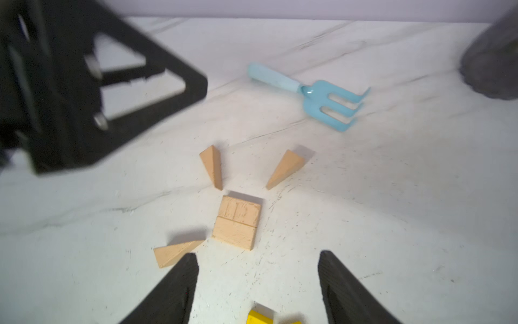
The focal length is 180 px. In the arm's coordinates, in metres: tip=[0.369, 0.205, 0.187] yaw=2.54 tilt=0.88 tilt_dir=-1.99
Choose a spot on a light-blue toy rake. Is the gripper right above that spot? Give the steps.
Light-blue toy rake: pixel (316, 95)
Where the gripper would land: (284, 250)
Gap right in the picture ~ 0.068 m
Gap up in the picture ~ 0.228 m
Picture right, in the arm's axes = (cos(yaw), sin(yaw)) = (cos(2.54), sin(2.54)) = (-0.824, 0.566)
Picture up, in the arm's axes = (-sin(yaw), cos(yaw)) = (-0.566, -0.824)
Move = gap right * picture right + gap up * picture up = 0.068 * (-0.824, 0.566) + 0.228 * (-0.566, -0.824) = (-0.185, -0.149) m
New position = tip + move = (0.369, 0.205) + (-0.185, -0.149) = (0.184, 0.056) m
Length of the move = sqrt((-0.185)**2 + (-0.149)**2) = 0.238 m
Lined up (within 0.02 m)? 0.238 >= 0.02, so no
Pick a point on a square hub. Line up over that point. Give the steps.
Square hub: pixel (238, 222)
Where the gripper would land: (284, 250)
Gap right in the picture ~ -0.064 m
Gap up in the picture ~ 0.035 m
Picture right, in the arm's axes = (cos(yaw), sin(yaw)) = (cos(2.54), sin(2.54)) = (-0.824, 0.566)
Picture up, in the arm's axes = (-sin(yaw), cos(yaw)) = (-0.566, -0.824)
Move = gap right * picture right + gap up * picture up = -0.064 * (-0.824, 0.566) + 0.035 * (-0.566, -0.824) = (0.033, -0.065) m
New position = tip + move = (0.369, 0.205) + (0.033, -0.065) = (0.402, 0.140) m
Length of the move = sqrt(0.033**2 + (-0.065)**2) = 0.073 m
Lined up before the move (within 0.02 m)? 0.073 >= 0.02, so no
